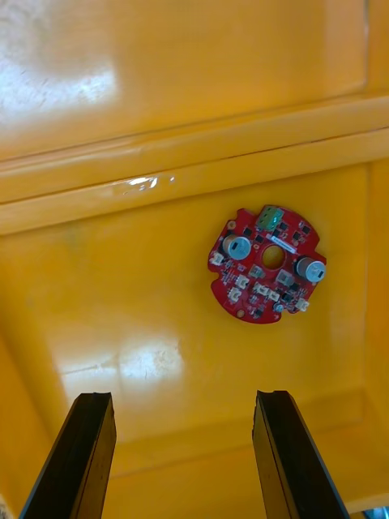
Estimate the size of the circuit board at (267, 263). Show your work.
Physical span ≈ 9.1 cm
Opposite edges: (238, 319), (294, 212)
Span in pixels = sqrt((294 - 238)^2 + (319 - 212)^2) = 121 px
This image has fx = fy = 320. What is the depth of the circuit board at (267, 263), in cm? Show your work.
Distance = focal length * physical span / span in pixels = 320 * 9.1 / 121 = 24.1 cm
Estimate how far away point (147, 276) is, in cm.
24.5
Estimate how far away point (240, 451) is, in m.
0.316
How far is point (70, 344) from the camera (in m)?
0.259
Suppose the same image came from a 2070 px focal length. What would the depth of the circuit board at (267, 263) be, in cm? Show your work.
Distance = focal length * physical span / span in pixels = 2070 * 9.1 / 121 = 155.7 cm
